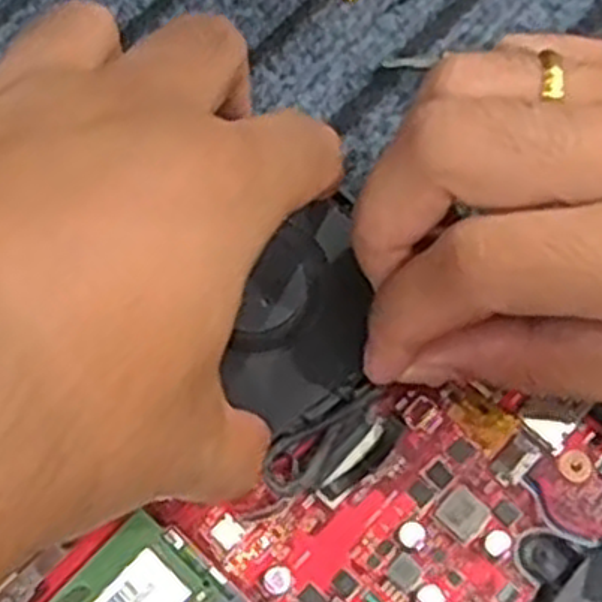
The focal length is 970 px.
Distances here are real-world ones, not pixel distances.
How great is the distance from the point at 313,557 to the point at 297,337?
0.181 feet

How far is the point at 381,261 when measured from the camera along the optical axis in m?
0.226

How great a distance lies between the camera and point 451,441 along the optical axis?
24.7cm

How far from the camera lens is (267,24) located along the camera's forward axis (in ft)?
1.005

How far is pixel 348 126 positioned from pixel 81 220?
16.5 centimetres

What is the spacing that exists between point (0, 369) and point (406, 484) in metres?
0.144

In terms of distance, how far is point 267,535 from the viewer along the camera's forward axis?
0.776ft

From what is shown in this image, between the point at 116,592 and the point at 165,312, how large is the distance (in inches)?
4.02

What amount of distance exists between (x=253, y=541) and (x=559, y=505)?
0.076 meters

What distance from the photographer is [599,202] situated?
0.202 meters

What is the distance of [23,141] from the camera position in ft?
0.496

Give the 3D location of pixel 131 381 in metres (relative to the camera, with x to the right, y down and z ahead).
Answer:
(-0.025, 0.012, 0.141)

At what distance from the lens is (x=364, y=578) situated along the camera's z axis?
23.5 centimetres

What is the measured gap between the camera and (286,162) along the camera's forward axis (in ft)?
0.614

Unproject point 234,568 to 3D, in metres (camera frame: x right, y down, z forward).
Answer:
(-0.016, 0.064, 0.232)

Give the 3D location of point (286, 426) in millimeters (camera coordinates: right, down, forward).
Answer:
(-4, 31, 239)

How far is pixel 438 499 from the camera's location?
24.2 cm
